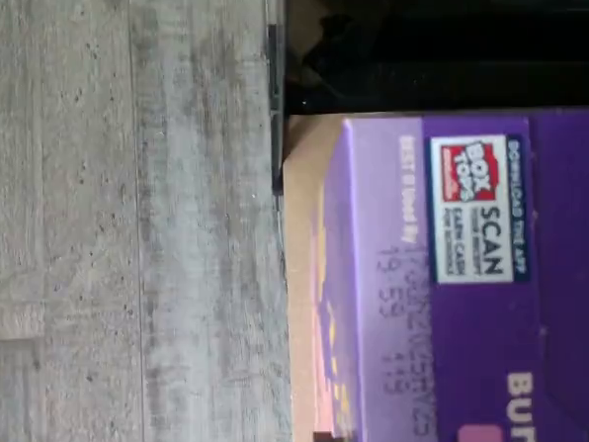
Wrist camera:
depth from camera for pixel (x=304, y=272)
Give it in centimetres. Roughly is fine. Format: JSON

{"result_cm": 30}

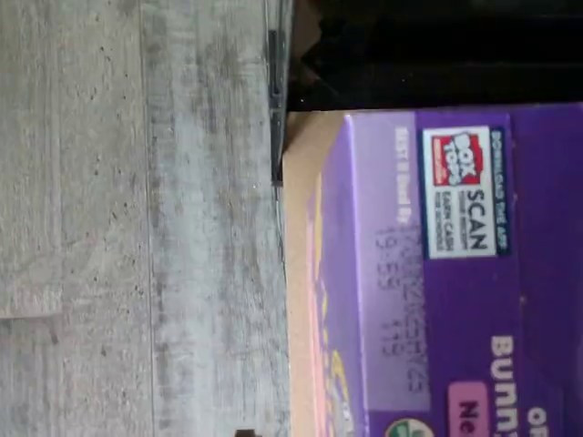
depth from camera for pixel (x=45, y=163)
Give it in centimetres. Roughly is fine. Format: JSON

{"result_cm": 37}

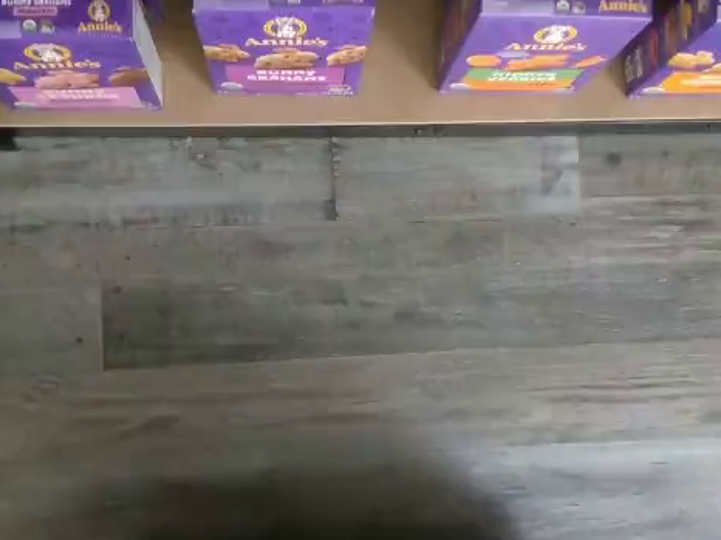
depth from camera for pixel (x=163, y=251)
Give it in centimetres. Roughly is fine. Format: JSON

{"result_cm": 96}

